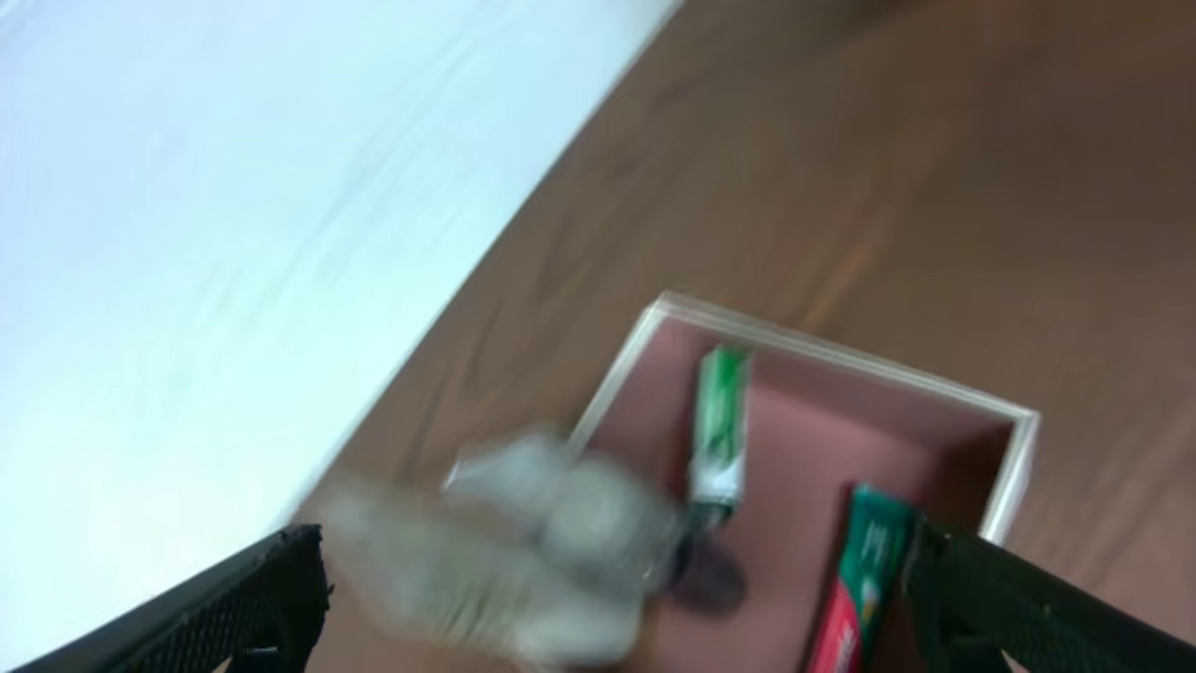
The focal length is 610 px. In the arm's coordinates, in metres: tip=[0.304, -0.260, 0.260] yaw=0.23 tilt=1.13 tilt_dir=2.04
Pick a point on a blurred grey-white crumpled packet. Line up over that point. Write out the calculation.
Blurred grey-white crumpled packet: pixel (544, 548)
Spot straight below the gripper: below the image
Offset right in the image ~ -0.099 m
Offset up in the image ~ 0.051 m
Image right, in the arm's axes = (cos(yaw), sin(yaw)) = (cos(0.23), sin(0.23)) = (0.974, 0.228)
Image up, in the arm's axes = (-sin(yaw), cos(yaw)) = (-0.228, 0.974)
Move = offset right * image right + offset up * image up = -0.099 * (0.974, 0.228) + 0.051 * (-0.228, 0.974) = (-0.108, 0.027) m
Goal = tip + move = (0.304, -0.260) + (-0.108, 0.027) = (0.196, -0.233) m
Distance to move = sqrt((-0.108)**2 + 0.027**2) = 0.111 m
Lined up to begin with (within 0.02 m)? 0.111 >= 0.02, so no
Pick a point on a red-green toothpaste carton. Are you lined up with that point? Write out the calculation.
Red-green toothpaste carton: pixel (858, 584)
Spot straight below the gripper: below the image
Offset right in the image ~ 0.016 m
Offset up in the image ~ 0.049 m
Image right, in the arm's axes = (cos(yaw), sin(yaw)) = (cos(0.23), sin(0.23)) = (0.974, 0.228)
Image up, in the arm's axes = (-sin(yaw), cos(yaw)) = (-0.228, 0.974)
Move = offset right * image right + offset up * image up = 0.016 * (0.974, 0.228) + 0.049 * (-0.228, 0.974) = (0.004, 0.051) m
Goal = tip + move = (0.304, -0.260) + (0.004, 0.051) = (0.308, -0.209) m
Distance to move = sqrt(0.004**2 + 0.051**2) = 0.051 m
Lined up (within 0.02 m)? 0.051 >= 0.02, so no
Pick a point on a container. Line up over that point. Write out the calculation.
Container: pixel (832, 356)
Spot straight below the gripper: below the image
Offset right in the image ~ 0.034 m
Offset up in the image ~ 0.131 m
Image right, in the arm's axes = (cos(yaw), sin(yaw)) = (cos(0.23), sin(0.23)) = (0.974, 0.228)
Image up, in the arm's axes = (-sin(yaw), cos(yaw)) = (-0.228, 0.974)
Move = offset right * image right + offset up * image up = 0.034 * (0.974, 0.228) + 0.131 * (-0.228, 0.974) = (0.003, 0.135) m
Goal = tip + move = (0.304, -0.260) + (0.003, 0.135) = (0.307, -0.125) m
Distance to move = sqrt(0.003**2 + 0.135**2) = 0.135 m
Lined up to begin with (within 0.02 m)? 0.135 >= 0.02, so no
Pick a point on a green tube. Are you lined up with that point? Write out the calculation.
Green tube: pixel (720, 429)
Spot straight below the gripper: below the image
Offset right in the image ~ -0.031 m
Offset up in the image ~ 0.121 m
Image right, in the arm's axes = (cos(yaw), sin(yaw)) = (cos(0.23), sin(0.23)) = (0.974, 0.228)
Image up, in the arm's axes = (-sin(yaw), cos(yaw)) = (-0.228, 0.974)
Move = offset right * image right + offset up * image up = -0.031 * (0.974, 0.228) + 0.121 * (-0.228, 0.974) = (-0.058, 0.111) m
Goal = tip + move = (0.304, -0.260) + (-0.058, 0.111) = (0.246, -0.149) m
Distance to move = sqrt((-0.058)**2 + 0.111**2) = 0.125 m
Lined up (within 0.02 m)? 0.125 >= 0.02, so no
